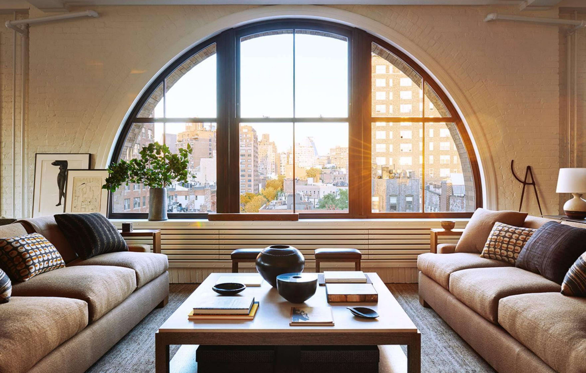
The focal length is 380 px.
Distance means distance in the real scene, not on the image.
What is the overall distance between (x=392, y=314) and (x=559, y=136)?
13.2ft

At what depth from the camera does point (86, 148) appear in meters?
4.68

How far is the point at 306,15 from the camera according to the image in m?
4.70

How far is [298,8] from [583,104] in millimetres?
3720

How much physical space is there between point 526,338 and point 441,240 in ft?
8.69

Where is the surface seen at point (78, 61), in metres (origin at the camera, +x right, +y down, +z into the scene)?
(-2.63, -1.53, 4.67)

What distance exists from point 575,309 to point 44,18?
5.74 metres

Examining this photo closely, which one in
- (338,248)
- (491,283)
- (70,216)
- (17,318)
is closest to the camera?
(17,318)

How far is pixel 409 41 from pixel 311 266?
9.85ft

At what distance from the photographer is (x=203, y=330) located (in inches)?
74.0

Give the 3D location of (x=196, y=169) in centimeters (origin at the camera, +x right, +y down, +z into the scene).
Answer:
(-123, -21, 485)

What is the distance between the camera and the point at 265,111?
16.0ft

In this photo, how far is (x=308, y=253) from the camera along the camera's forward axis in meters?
4.50

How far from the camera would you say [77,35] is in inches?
184

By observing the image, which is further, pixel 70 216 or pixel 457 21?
pixel 457 21

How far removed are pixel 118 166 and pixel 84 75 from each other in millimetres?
1395

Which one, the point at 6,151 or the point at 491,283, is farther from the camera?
the point at 6,151

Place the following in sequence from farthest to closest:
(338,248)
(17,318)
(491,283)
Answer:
(338,248), (491,283), (17,318)

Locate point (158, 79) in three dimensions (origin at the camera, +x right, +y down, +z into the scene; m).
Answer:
(-1.71, -1.36, 4.84)

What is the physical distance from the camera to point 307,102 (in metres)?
4.85

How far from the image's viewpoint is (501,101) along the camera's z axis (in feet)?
15.2

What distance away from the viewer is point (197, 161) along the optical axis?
4.86 metres

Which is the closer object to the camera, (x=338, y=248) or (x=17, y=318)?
(x=17, y=318)
